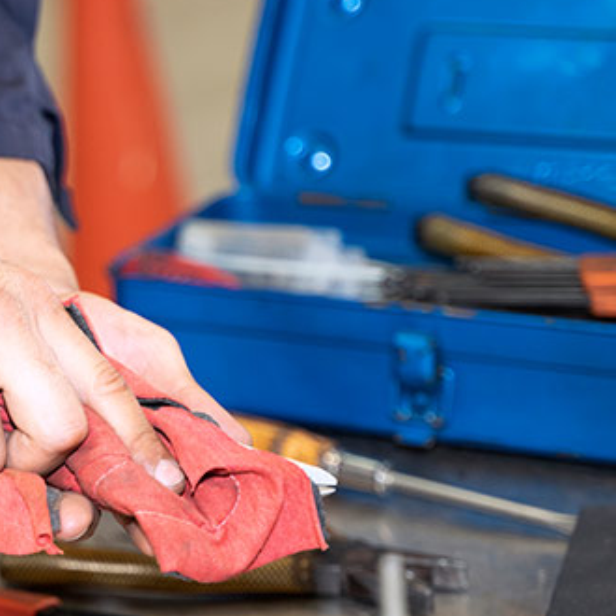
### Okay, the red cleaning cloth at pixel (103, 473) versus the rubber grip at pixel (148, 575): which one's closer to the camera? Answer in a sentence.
The red cleaning cloth is closer.

